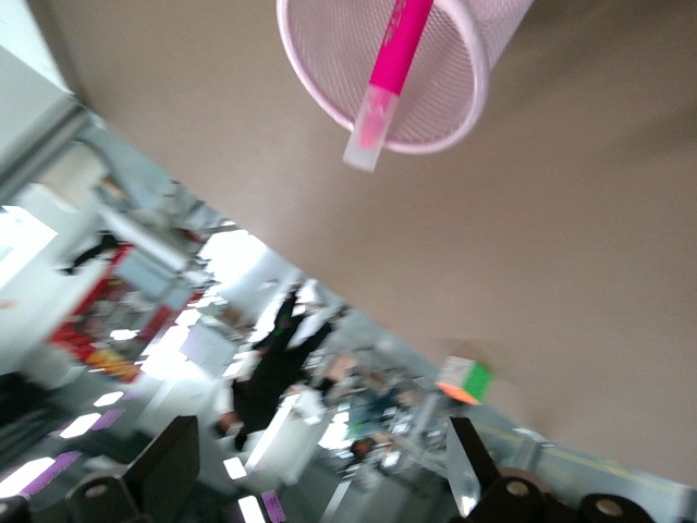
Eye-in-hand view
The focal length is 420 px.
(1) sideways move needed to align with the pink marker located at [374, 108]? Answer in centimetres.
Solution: 1.8 cm right
